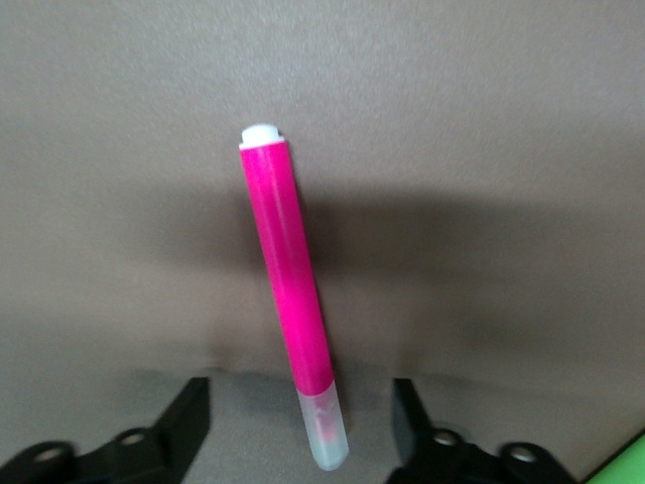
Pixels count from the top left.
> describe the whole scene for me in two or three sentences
a bright pink marker with a white end and a translucent cap lies on a plain grey surface. two black gripper fingers reach in from the bottom of the view, and soft shadows fall across the surface. a bit of something green shows in the bottom right corner.
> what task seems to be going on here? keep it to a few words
picking up a marker
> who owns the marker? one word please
unknown
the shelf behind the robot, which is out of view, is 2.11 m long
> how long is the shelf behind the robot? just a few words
2.11 m long
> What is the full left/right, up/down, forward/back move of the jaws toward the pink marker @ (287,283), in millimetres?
Head 3 millimeters left, 52 millimeters up and 24 millimeters back.
